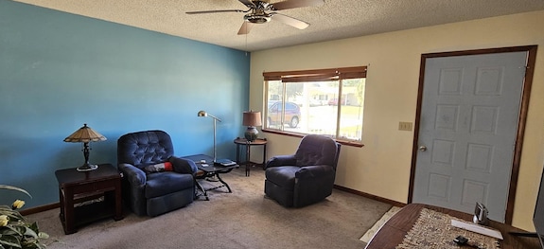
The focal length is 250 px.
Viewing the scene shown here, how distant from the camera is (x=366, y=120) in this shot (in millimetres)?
3734

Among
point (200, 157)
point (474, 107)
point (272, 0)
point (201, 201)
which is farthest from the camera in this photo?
point (200, 157)

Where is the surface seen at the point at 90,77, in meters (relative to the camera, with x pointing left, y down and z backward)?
(2.30, -0.60, -3.20)

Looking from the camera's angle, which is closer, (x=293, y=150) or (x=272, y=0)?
(x=272, y=0)

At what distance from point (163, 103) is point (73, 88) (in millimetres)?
1141

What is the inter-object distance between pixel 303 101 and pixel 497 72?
2636 millimetres

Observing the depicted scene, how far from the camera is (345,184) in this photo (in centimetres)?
398

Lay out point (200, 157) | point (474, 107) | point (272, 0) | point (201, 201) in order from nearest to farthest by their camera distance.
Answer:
point (272, 0)
point (474, 107)
point (201, 201)
point (200, 157)

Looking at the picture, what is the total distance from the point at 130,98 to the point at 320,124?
2979 millimetres

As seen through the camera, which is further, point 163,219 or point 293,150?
point 293,150

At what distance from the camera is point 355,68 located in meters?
3.76

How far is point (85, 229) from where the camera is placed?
8.56 feet

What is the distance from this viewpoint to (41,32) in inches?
111

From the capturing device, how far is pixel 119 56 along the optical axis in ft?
11.3

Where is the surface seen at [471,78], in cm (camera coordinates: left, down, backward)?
(-225, -52, -288)

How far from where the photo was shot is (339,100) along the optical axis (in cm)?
406

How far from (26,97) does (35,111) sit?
164mm

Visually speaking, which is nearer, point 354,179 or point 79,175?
point 79,175

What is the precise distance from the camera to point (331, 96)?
4.18m

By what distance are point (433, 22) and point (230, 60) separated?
327cm

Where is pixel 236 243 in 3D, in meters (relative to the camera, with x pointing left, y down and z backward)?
(0.35, 1.15, -2.45)

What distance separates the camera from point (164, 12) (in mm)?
2863

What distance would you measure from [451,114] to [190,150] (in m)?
3.85
